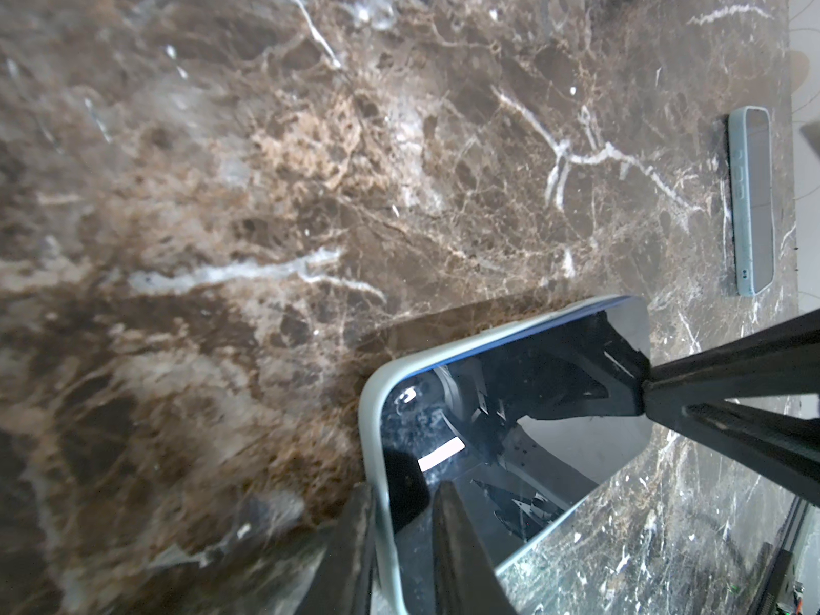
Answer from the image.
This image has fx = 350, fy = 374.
Input: To make the centring error on the light-blue phone worse, should the camera be rotated right or left? Return JSON.
Output: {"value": "left"}
Input: To move the light-blue phone toward the middle of the image, do I slide it right or left? Return JSON.
Output: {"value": "left"}
